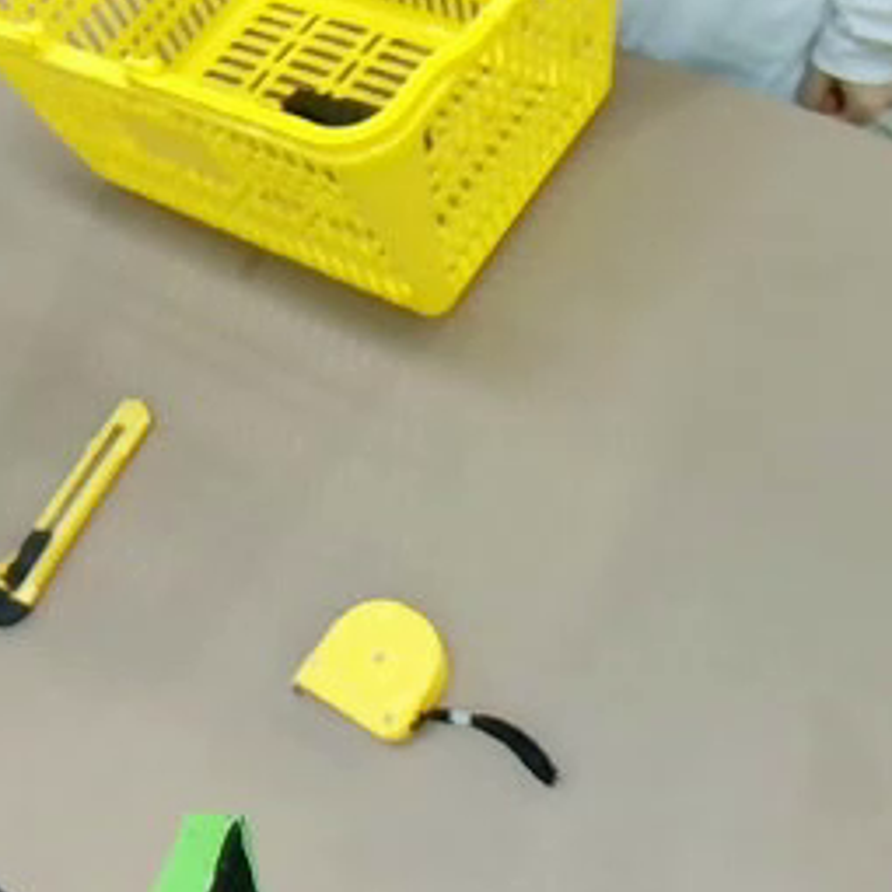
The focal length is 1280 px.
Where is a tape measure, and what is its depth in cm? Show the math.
Position in the image: (379, 662)
Edges: (326, 631), (550, 769)
Size in pixels = sqrt((550 - 326)^2 + (769 - 631)^2) = 263 px
True size: about 12.1 cm
Depth = focal length * true size / size in pixels = 1280 * 12.1 / 263 = 58.9 cm
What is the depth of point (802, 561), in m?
0.59
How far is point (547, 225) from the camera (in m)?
0.70
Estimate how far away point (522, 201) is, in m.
0.69
